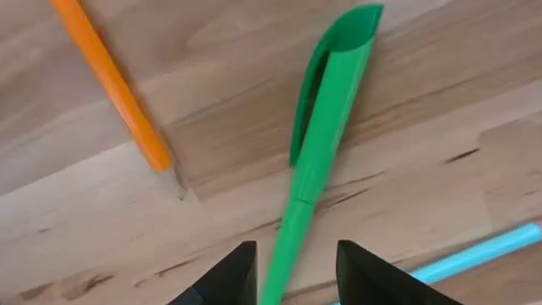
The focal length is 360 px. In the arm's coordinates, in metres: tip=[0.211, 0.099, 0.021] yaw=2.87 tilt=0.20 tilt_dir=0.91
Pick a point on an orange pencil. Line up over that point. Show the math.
Orange pencil: at (72, 14)
Spot straight below the gripper: (302, 207)
Offset right in the picture: about -0.072 m
Offset up in the picture: about 0.063 m
Picture right, in the arm's axes = (cos(yaw), sin(yaw)) = (cos(2.87), sin(2.87)) = (-0.963, 0.268)
Picture up, in the arm's axes = (-sin(yaw), cos(yaw)) = (-0.268, -0.963)
Move = offset right * picture right + offset up * picture up = -0.072 * (-0.963, 0.268) + 0.063 * (-0.268, -0.963) = (0.052, -0.080) m
New position = tip + move = (0.211, 0.099) + (0.052, -0.080) = (0.263, 0.019) m
Distance to move = sqrt(0.052^2 + (-0.080)^2) = 0.095 m
Lined up to begin with (within 0.02 m)? 0.095 >= 0.02, so no
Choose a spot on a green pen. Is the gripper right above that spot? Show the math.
Green pen: at (340, 56)
Spot straight below the gripper: (302, 207)
Offset right in the picture: about 0.009 m
Offset up in the picture: about 0.052 m
Picture right, in the arm's axes = (cos(yaw), sin(yaw)) = (cos(2.87), sin(2.87)) = (-0.963, 0.268)
Picture up, in the arm's axes = (-sin(yaw), cos(yaw)) = (-0.268, -0.963)
Move = offset right * picture right + offset up * picture up = 0.009 * (-0.963, 0.268) + 0.052 * (-0.268, -0.963) = (-0.023, -0.048) m
New position = tip + move = (0.211, 0.099) + (-0.023, -0.048) = (0.188, 0.051) m
Distance to move = sqrt((-0.023)^2 + (-0.048)^2) = 0.053 m
Lined up (within 0.02 m)? 0.053 >= 0.02, so no
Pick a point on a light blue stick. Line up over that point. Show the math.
Light blue stick: at (528, 235)
Spot straight below the gripper: (302, 207)
Offset right in the picture: about 0.088 m
Offset up in the picture: about -0.013 m
Picture right, in the arm's axes = (cos(yaw), sin(yaw)) = (cos(2.87), sin(2.87)) = (-0.963, 0.268)
Picture up, in the arm's axes = (-sin(yaw), cos(yaw)) = (-0.268, -0.963)
Move = offset right * picture right + offset up * picture up = 0.088 * (-0.963, 0.268) + (-0.013) * (-0.268, -0.963) = (-0.081, 0.036) m
New position = tip + move = (0.211, 0.099) + (-0.081, 0.036) = (0.130, 0.135) m
Distance to move = sqrt((-0.081)^2 + 0.036^2) = 0.089 m
Lined up to begin with (within 0.02 m)? 0.089 >= 0.02, so no
